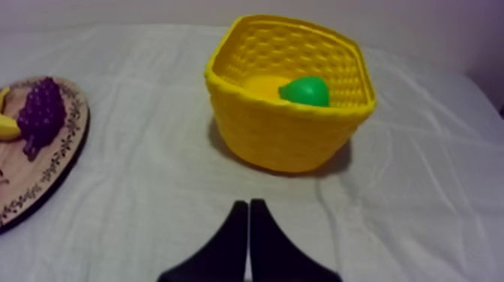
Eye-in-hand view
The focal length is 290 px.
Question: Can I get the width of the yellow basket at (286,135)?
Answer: 0.164 m.

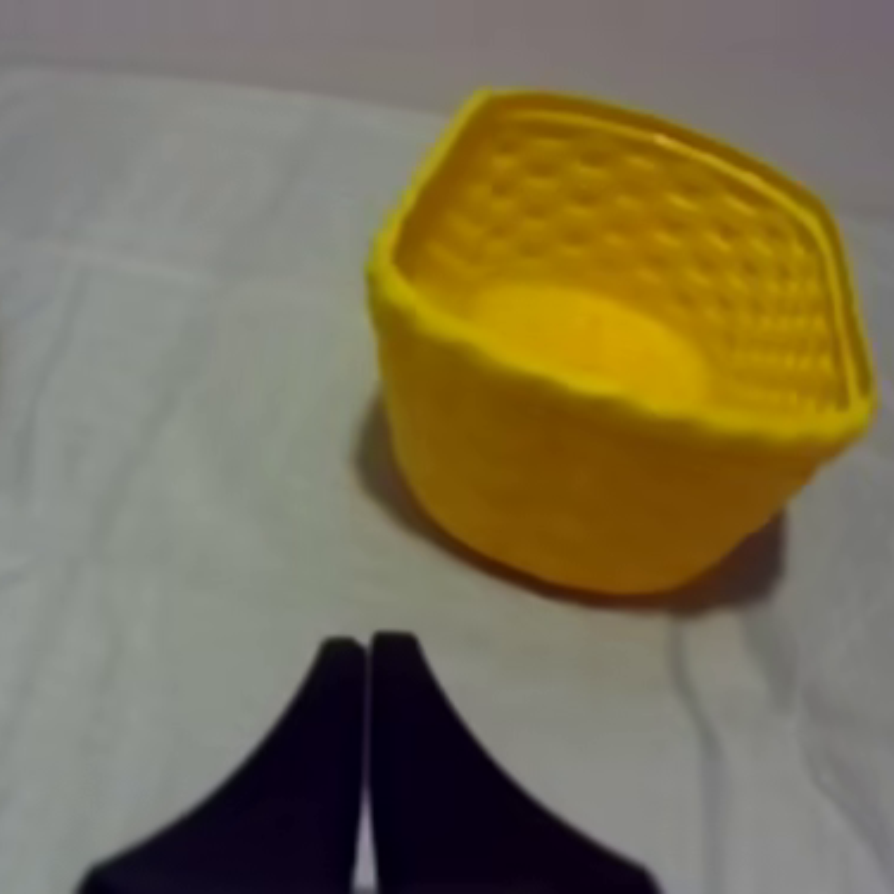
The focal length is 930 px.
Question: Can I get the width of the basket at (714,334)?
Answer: 0.160 m.

